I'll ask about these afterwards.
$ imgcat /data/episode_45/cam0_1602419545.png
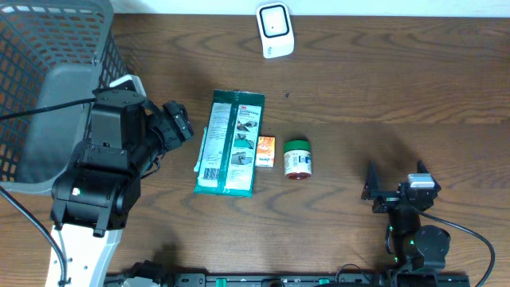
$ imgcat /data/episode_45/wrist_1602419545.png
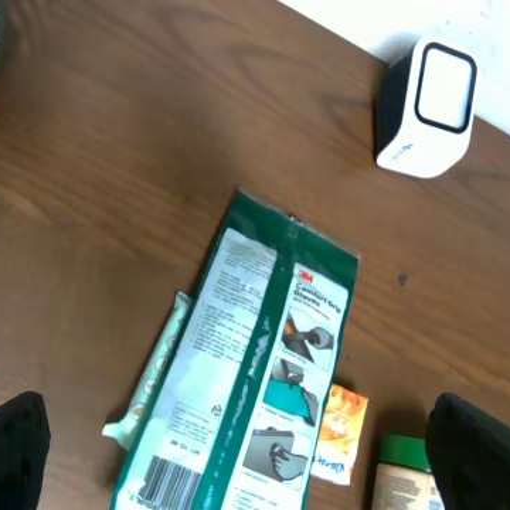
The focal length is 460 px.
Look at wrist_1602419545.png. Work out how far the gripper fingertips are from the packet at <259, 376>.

27.2 cm

